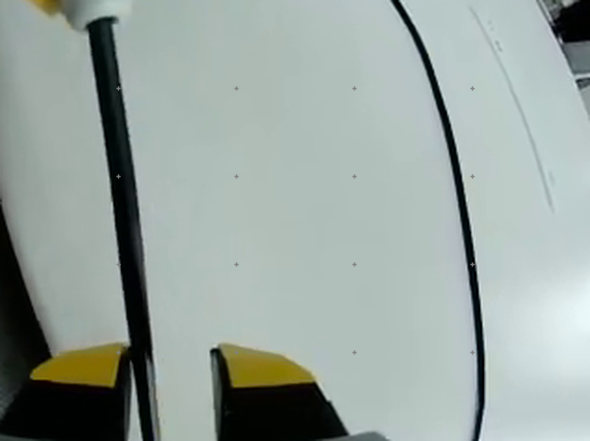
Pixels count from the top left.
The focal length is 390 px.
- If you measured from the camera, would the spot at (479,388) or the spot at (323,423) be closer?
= spot at (323,423)
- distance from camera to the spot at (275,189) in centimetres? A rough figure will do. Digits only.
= 22
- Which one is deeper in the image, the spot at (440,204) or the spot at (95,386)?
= spot at (440,204)
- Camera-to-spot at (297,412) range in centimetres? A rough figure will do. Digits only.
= 8
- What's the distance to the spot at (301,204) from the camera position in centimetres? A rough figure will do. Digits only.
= 23
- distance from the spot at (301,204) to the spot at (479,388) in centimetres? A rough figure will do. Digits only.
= 25
